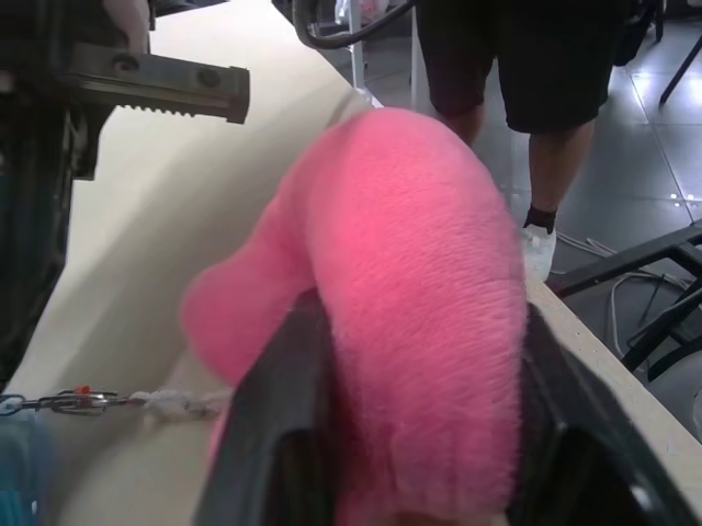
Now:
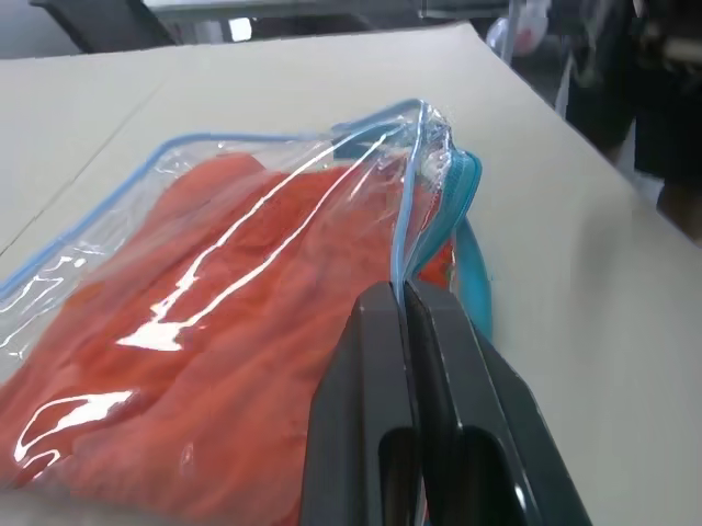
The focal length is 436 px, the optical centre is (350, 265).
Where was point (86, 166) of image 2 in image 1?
out of view
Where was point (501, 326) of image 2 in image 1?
out of view
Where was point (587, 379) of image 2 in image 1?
out of view
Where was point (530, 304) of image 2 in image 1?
out of view
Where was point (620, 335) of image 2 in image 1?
out of view
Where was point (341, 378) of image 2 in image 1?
on the gripper
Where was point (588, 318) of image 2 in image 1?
out of view
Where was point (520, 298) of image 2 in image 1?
out of view
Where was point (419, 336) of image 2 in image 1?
on the gripper
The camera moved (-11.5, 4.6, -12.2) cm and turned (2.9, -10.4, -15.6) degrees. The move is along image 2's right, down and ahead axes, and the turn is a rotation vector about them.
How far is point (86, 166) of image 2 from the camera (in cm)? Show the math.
Match in image 1: out of view, so can't triangulate
Estimated depth: about 35.6 cm
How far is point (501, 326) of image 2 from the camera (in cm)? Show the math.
Match in image 1: out of view, so can't triangulate
Estimated depth: about 19.9 cm
